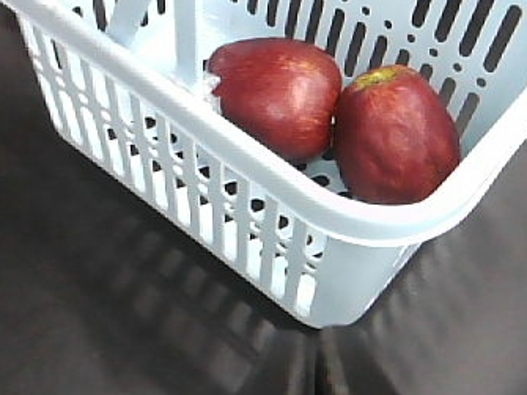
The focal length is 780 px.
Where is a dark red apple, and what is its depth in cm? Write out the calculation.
Pixel: (397, 150)
Opposite edges: (338, 163), (445, 110)
Span in pixels = √((445 - 338)² + (163 - 110)²) = 119 px
Physical span ≈ 6.7 cm
Distance from the camera = focal length · physical span / span in pixels = 780 · 6.7 / 119 = 43.9 cm
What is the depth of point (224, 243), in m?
0.415
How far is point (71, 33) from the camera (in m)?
0.328
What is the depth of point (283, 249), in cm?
37.3
